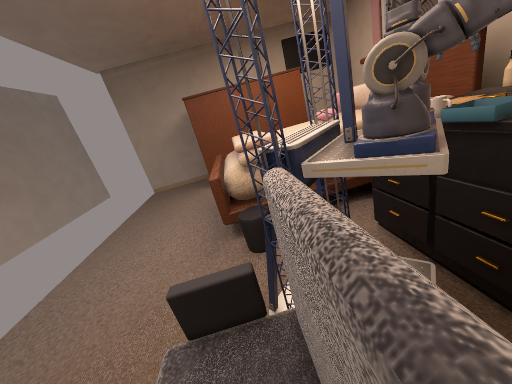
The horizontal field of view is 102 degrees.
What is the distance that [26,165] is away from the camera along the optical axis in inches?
149.23

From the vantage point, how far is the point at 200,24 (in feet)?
10.880

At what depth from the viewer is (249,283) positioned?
22.73 inches

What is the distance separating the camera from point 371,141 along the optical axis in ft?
1.633

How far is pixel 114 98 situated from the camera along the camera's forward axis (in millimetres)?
4191

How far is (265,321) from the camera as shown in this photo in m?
0.595

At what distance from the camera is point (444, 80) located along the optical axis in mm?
2016

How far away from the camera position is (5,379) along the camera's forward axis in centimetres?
122.3

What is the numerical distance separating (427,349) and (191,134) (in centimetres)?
494.0

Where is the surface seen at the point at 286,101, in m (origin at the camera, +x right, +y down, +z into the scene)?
(0.549, -1.629, 3.720)

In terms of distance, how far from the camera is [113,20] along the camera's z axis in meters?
2.630

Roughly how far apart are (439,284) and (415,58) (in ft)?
3.930

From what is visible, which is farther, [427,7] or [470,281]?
[470,281]

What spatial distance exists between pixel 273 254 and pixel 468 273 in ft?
3.316

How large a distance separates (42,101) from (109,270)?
4.891m

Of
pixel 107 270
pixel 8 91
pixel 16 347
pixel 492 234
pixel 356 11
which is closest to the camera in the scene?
pixel 492 234

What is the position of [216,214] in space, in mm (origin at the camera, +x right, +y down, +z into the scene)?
(-521, 297, 2724)

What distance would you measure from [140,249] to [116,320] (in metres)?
1.004

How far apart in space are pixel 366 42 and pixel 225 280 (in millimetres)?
4572

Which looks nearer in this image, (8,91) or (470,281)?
(470,281)

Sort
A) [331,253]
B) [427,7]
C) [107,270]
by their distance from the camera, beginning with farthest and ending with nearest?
[107,270], [427,7], [331,253]

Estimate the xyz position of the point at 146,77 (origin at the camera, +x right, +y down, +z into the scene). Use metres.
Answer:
(-2.200, -2.301, 4.153)

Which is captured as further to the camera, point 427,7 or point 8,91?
point 8,91
